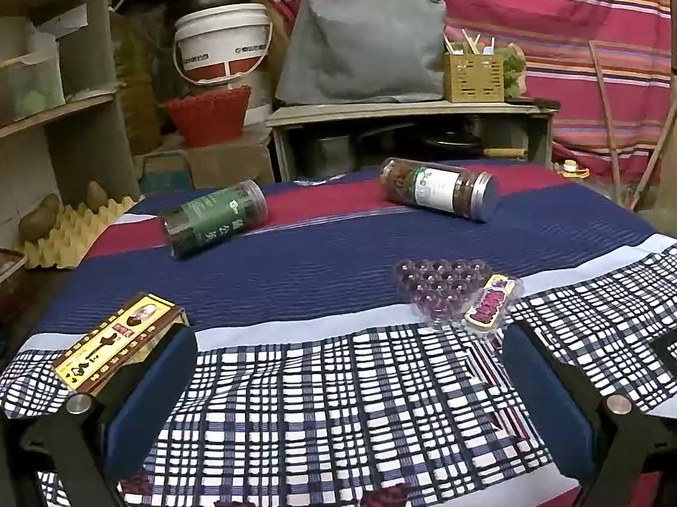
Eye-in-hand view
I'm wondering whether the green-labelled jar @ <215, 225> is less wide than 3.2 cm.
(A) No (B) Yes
(A)
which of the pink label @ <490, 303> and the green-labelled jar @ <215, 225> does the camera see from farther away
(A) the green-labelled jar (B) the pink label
(A)
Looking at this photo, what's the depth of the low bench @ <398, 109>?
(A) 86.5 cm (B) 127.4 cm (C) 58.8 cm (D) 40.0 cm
(A)
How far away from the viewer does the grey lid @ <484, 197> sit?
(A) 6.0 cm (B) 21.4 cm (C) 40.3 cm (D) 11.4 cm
(C)
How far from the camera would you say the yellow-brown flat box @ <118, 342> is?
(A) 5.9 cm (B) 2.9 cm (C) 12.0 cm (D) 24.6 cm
(D)
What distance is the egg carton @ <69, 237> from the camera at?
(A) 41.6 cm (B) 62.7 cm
(B)
